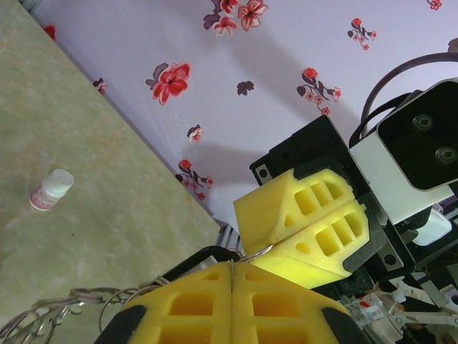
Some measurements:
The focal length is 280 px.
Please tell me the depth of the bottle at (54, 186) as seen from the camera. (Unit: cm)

32.6 cm

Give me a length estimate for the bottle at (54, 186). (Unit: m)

0.057 m

